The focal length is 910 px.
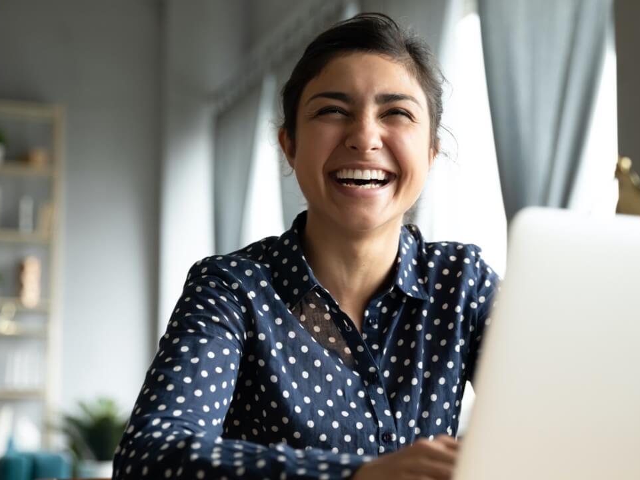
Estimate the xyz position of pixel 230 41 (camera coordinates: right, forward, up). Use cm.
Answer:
(-65, 664, 144)

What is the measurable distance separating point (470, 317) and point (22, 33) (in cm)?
607

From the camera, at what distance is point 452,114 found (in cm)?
341

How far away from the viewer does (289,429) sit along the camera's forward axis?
47.1 inches

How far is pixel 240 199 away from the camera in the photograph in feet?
19.4

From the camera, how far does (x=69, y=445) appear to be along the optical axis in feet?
19.3

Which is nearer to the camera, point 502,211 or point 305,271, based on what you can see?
point 305,271

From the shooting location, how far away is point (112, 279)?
266 inches

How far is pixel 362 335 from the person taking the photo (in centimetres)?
129

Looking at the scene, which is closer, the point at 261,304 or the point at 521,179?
the point at 261,304

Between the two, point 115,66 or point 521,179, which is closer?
point 521,179

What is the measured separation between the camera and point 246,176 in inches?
228

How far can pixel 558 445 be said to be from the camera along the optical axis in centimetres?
53

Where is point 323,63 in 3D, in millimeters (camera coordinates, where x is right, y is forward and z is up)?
(5, 1333, 258)

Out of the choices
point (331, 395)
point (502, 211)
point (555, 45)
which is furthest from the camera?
point (502, 211)

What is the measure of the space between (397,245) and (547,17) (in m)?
1.71

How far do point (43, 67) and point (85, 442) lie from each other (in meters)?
2.81

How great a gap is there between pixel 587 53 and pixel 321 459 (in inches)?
87.3

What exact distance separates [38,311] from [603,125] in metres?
4.75

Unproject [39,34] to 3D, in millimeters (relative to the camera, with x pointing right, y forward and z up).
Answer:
(-2044, 6709, 1497)

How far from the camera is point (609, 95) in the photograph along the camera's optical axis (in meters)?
2.69

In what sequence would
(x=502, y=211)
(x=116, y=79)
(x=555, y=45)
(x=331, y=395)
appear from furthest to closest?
(x=116, y=79) → (x=502, y=211) → (x=555, y=45) → (x=331, y=395)

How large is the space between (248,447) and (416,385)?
55 cm
